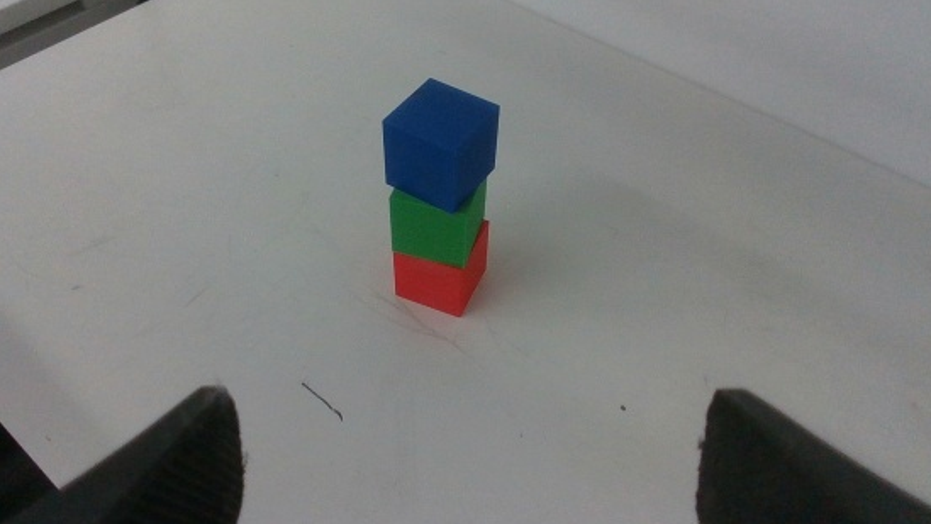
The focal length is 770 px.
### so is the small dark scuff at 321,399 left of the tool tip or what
Yes

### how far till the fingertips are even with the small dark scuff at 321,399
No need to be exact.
Estimated 31 cm.

